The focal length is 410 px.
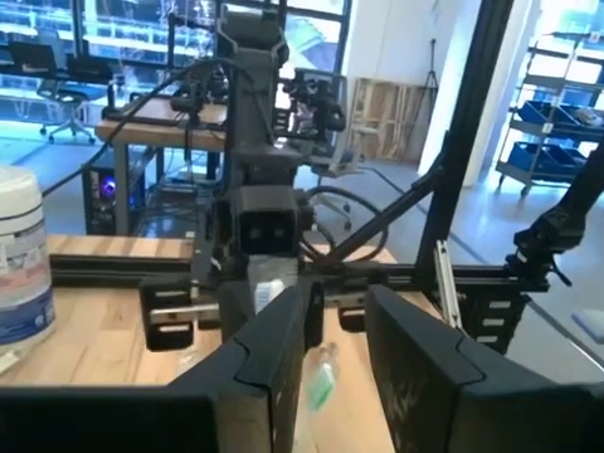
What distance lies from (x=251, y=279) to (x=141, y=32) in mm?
4483

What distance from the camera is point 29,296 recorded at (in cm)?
47.8

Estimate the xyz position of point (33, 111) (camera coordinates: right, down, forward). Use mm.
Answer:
(-2609, -1118, 3922)

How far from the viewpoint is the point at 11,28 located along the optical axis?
3.84m

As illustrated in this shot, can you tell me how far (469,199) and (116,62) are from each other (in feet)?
12.57

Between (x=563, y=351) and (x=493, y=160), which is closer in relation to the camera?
(x=563, y=351)

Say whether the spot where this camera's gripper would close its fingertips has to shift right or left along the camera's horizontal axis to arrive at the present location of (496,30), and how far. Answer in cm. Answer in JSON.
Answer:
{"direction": "right", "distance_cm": 27.8}

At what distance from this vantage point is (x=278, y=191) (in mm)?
312

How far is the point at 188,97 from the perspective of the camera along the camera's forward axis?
176.4cm

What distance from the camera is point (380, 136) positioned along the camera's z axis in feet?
16.51

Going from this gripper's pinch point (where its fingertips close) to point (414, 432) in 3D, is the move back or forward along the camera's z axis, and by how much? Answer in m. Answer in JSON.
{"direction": "back", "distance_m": 0.036}

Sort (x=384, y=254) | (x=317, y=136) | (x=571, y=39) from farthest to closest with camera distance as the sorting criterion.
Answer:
(x=571, y=39)
(x=317, y=136)
(x=384, y=254)

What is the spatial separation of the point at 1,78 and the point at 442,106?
4453 mm

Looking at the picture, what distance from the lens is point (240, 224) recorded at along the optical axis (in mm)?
294

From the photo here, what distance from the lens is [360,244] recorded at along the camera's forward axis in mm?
702

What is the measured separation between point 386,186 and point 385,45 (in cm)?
170.7

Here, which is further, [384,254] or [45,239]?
[384,254]

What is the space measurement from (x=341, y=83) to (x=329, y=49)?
104.50 inches

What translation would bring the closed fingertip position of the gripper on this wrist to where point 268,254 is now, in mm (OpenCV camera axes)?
(-35, 2, 203)

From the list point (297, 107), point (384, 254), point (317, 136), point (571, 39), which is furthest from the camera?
point (571, 39)

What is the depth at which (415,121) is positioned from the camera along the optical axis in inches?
197.17

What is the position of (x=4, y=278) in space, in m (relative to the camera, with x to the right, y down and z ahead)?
(-0.333, 0.058, 0.450)

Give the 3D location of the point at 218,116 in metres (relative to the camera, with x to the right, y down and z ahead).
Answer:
(-0.401, -0.528, 1.957)

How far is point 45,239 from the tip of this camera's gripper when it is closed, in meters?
0.50

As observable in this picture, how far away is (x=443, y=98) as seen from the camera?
455.8cm

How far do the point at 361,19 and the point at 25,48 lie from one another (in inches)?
129.58
